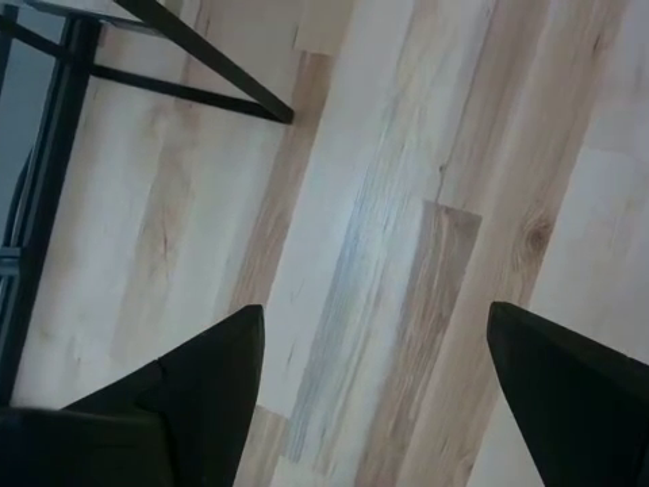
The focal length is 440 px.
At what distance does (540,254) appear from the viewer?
0.276 m

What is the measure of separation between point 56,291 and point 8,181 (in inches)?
4.32

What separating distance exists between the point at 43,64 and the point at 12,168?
98mm

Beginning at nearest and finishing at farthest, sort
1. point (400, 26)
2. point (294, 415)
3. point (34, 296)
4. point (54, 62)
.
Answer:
point (400, 26) < point (294, 415) < point (54, 62) < point (34, 296)

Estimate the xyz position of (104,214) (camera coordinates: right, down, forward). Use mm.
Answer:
(-192, -25, 386)

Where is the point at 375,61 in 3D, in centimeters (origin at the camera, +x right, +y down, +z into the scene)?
(3.6, -13.0, 31.3)

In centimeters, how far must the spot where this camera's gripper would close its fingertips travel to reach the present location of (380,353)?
20.9

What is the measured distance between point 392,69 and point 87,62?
0.272 metres

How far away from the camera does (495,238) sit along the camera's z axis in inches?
11.23

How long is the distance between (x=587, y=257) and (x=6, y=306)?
47.9cm

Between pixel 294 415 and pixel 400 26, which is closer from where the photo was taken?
pixel 400 26

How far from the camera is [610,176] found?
0.265 m

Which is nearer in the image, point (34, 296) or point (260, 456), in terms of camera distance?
point (260, 456)

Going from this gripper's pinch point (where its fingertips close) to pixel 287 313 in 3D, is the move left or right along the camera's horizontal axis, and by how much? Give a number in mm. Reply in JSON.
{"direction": "left", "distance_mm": 41}

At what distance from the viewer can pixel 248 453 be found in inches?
13.43

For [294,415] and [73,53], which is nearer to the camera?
[294,415]

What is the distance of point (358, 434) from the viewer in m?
0.312

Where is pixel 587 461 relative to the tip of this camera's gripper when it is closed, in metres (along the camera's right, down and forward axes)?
(0.030, 0.015, -0.040)

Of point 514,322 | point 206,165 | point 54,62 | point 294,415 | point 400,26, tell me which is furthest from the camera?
point 54,62

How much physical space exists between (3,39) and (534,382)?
52.2 cm

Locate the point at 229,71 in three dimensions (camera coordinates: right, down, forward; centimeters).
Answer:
(-5.4, -9.7, 24.8)

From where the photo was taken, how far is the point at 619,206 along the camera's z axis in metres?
0.263

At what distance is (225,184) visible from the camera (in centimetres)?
34.9

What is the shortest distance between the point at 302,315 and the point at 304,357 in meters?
0.031

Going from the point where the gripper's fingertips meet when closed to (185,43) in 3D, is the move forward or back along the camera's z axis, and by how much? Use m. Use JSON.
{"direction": "forward", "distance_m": 0.105}

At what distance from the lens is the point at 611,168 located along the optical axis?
0.264 m

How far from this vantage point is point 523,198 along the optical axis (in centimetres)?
28.0
